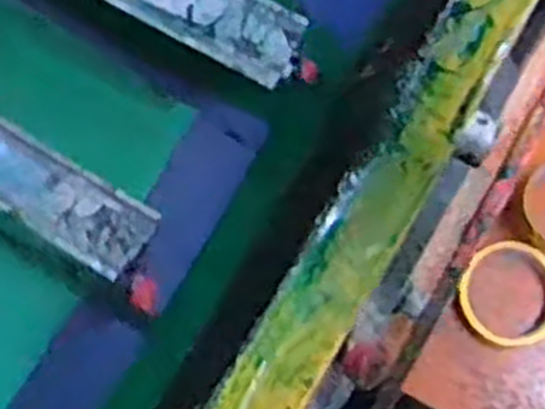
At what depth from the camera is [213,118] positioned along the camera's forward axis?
22.86 inches

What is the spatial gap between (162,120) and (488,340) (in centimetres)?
43.9

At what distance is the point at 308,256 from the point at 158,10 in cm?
14.4

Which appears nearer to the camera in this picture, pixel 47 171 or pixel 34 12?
pixel 47 171

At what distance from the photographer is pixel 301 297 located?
0.506 metres

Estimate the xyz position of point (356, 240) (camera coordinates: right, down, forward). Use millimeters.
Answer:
(43, 19, 509)

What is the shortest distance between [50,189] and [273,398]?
14.9 cm

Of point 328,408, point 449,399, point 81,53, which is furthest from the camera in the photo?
point 449,399

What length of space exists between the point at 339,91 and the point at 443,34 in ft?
0.267

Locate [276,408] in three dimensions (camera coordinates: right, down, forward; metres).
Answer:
(0.002, 0.099, 0.486)

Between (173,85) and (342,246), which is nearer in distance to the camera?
(342,246)

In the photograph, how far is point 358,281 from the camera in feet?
1.657

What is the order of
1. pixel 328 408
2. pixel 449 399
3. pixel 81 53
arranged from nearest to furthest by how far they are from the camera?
pixel 81 53 < pixel 328 408 < pixel 449 399

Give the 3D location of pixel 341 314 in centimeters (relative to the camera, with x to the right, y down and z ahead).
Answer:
(3.5, 5.5, 50.2)

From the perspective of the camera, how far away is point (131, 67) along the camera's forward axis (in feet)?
1.954

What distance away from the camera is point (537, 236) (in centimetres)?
89.0

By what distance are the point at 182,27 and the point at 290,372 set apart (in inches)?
6.99

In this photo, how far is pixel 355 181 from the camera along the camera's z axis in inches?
20.25

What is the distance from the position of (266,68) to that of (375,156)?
0.276ft

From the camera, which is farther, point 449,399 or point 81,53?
point 449,399

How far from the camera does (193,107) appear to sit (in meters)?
0.584

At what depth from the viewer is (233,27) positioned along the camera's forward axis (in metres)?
0.474

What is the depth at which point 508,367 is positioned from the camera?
0.883m
